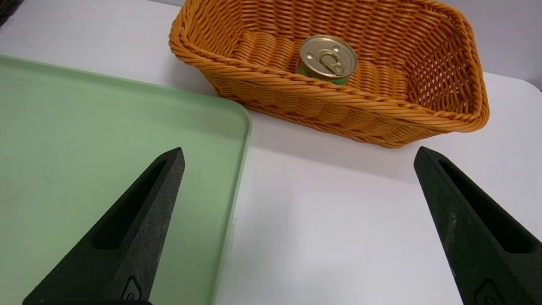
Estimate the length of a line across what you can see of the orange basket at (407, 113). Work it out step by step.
Actual size ≈ 26.6 cm
Edges: (203, 73), (482, 73)
Size in pixels = 482 − 203 = 279 px
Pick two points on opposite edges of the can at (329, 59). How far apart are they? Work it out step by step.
Actual size ≈ 6.5 cm
Edges: (299, 51), (356, 66)
Size in pixels = √((356 − 299)² + (66 − 51)²) = 59 px
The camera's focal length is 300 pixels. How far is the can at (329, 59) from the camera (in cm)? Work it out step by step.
Depth = focal length × actual size / size in pixels = 300 × 6.5 / 59 = 33.1 cm
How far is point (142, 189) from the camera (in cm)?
9.1
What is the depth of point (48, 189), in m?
0.266
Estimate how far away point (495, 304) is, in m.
0.070
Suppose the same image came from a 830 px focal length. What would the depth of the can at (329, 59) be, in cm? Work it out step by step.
Depth = focal length × actual size / size in pixels = 830 × 6.5 / 59 = 91.4 cm
